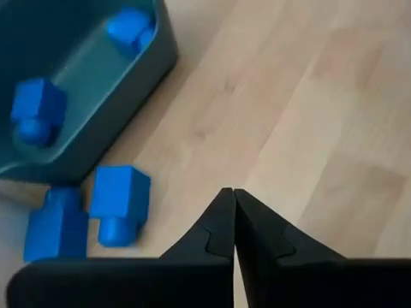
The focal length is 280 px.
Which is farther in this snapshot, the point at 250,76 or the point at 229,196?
the point at 250,76

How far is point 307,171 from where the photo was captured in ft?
0.668

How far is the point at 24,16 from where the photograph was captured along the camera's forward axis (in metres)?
0.253

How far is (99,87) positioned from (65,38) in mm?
64

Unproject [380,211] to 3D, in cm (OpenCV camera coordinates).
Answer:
(11.6, 3.8, 18.2)

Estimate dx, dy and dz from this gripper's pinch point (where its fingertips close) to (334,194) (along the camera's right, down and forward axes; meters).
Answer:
(0.080, 0.008, 0.084)

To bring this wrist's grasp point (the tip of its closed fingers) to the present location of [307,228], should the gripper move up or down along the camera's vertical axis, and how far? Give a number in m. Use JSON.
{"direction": "down", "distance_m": 0.032}

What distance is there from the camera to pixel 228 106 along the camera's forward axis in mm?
241

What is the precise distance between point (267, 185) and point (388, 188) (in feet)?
0.264

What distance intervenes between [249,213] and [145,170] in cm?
17.2

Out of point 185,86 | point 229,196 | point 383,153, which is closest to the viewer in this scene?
point 229,196

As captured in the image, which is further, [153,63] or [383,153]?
[153,63]

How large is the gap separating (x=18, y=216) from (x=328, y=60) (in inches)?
10.80

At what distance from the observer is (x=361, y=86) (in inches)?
8.49

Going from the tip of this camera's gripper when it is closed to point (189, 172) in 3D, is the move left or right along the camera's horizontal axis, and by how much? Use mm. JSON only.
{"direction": "left", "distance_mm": 23}

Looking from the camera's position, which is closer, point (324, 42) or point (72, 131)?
point (324, 42)

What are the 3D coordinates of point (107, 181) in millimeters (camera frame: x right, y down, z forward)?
(-75, 21, 211)

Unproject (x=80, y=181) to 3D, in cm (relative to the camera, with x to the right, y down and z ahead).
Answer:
(-11.1, 2.4, 24.4)

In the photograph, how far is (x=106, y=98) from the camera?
0.205 m

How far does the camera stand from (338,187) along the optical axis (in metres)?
0.194

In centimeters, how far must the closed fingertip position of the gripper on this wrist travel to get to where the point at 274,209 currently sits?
10.2

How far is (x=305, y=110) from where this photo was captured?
0.221 meters

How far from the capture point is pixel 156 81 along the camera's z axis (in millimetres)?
243

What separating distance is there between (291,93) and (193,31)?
0.410ft

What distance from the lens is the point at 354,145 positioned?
201 millimetres

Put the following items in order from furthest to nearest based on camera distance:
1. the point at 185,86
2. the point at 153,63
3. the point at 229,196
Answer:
1. the point at 185,86
2. the point at 153,63
3. the point at 229,196

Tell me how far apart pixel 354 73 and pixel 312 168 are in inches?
3.43
